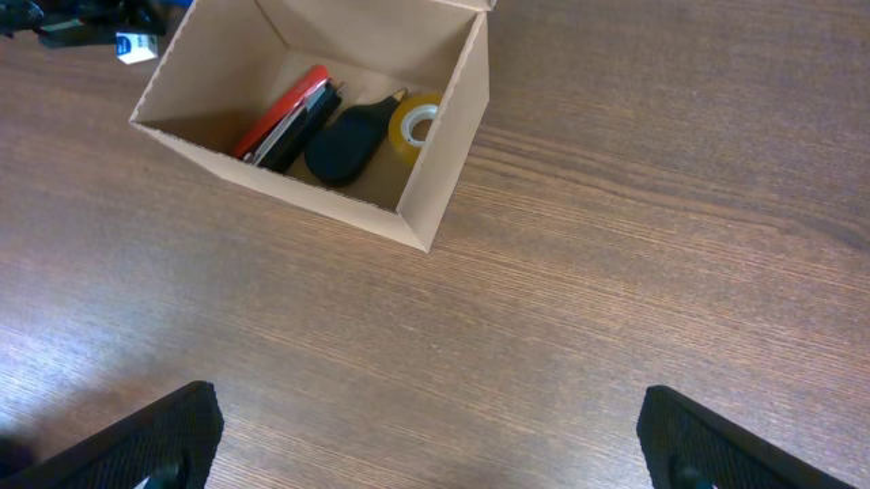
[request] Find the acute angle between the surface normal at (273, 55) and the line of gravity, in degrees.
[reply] ~88°.
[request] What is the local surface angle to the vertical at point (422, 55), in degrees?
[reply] ~0°.
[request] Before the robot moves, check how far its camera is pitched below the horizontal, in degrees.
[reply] ~76°.
